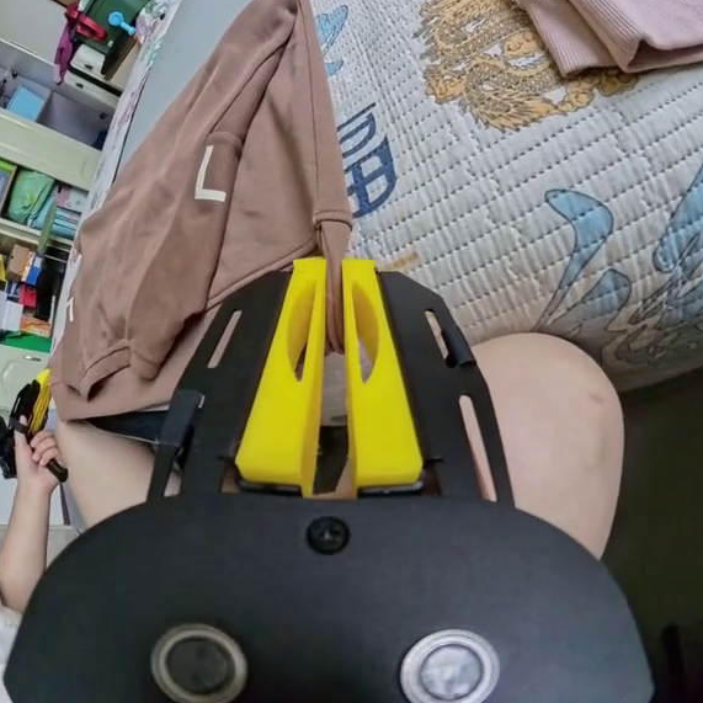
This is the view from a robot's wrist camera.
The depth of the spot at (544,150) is 190 mm.
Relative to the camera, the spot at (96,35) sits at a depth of 1544 mm.
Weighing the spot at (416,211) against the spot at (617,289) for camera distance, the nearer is the spot at (617,289).
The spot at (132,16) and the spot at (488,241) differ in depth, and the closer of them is the spot at (488,241).
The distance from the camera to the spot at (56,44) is 1650 mm.
